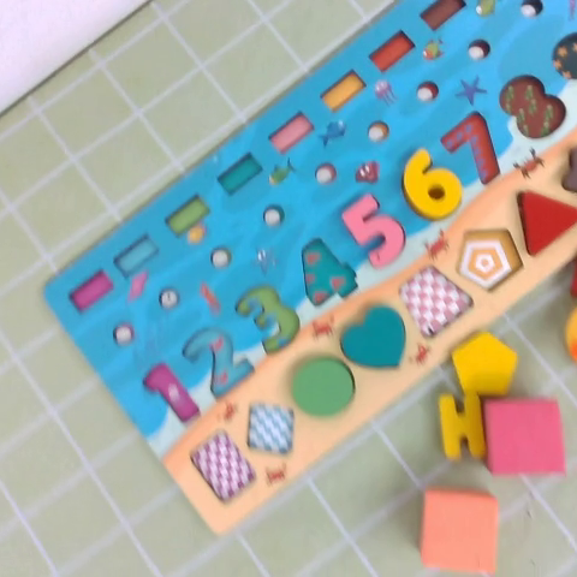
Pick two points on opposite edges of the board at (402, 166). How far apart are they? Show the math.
Real size ≈ 18.9 cm
Opposite edges: (323, 65), (511, 305)
Size in pixels = √((511 - 323)² + (305 - 65)²) = 305 px
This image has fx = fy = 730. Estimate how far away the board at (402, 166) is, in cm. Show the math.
Depth = focal length · real size / size in pixels = 730 · 18.9 / 305 = 45.2 cm
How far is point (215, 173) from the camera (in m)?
0.450
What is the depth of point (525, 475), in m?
0.408
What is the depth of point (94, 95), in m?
0.470
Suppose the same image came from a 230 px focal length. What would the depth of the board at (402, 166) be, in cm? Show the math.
Depth = focal length · real size / size in pixels = 230 · 18.9 / 305 = 14.3 cm
